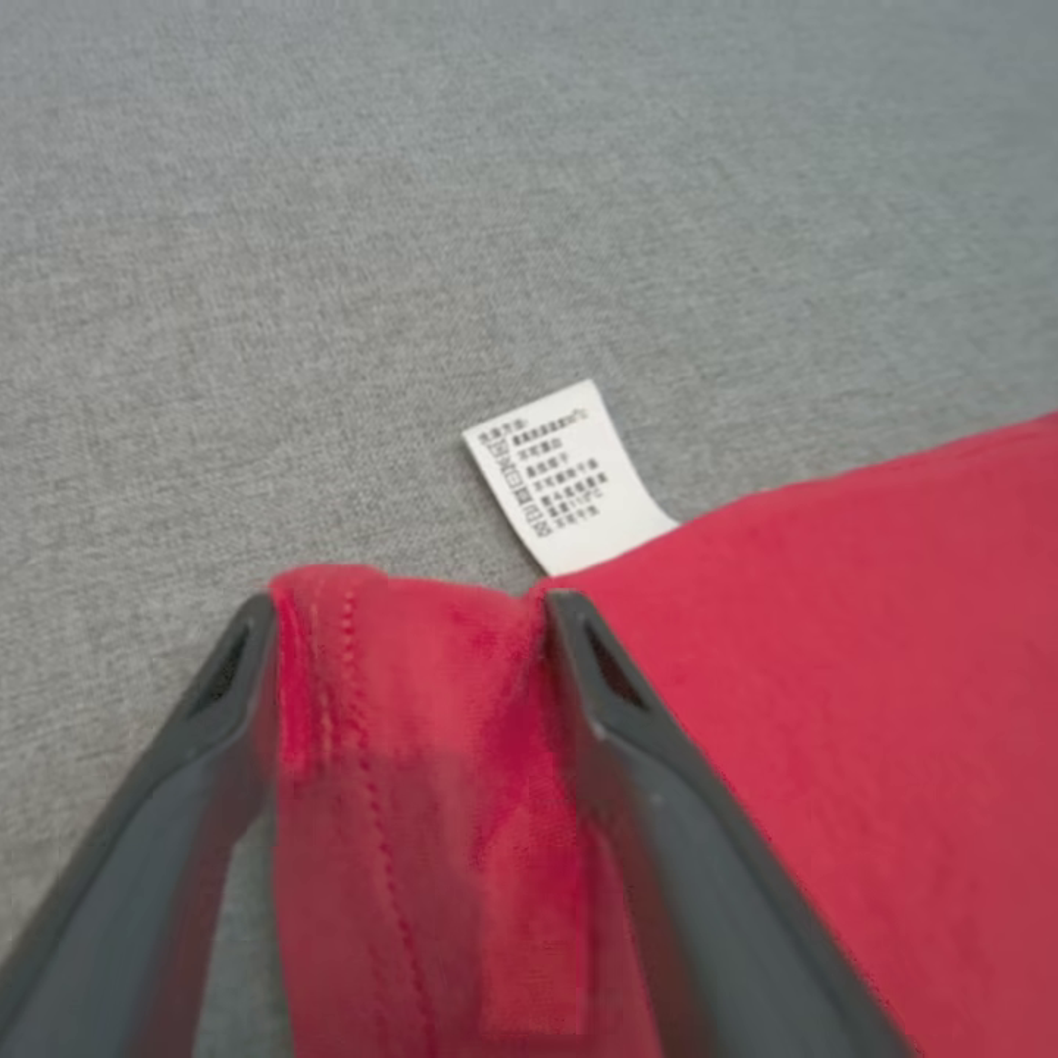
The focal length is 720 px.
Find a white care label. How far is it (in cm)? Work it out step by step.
Location: (567, 476)
Edge pixels: (523, 405), (612, 556)
Apparent size = √((612 - 523)² + (556 - 405)²) = 175 px
Actual size ≈ 3.1 cm
Distance from the camera = focal length · actual size / apparent size = 720 · 3.1 / 175 = 12.8 cm
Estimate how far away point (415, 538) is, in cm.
11.5
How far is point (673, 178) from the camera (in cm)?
16.3
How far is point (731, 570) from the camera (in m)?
0.12
